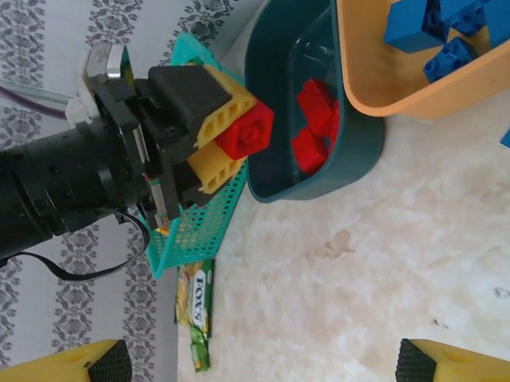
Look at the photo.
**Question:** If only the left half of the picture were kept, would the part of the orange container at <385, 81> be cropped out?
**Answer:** Yes

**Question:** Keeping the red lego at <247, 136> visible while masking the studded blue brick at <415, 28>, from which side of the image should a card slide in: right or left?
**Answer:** Right

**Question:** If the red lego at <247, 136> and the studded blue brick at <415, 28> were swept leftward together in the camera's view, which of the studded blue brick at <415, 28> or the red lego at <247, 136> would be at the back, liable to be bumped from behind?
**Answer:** The studded blue brick

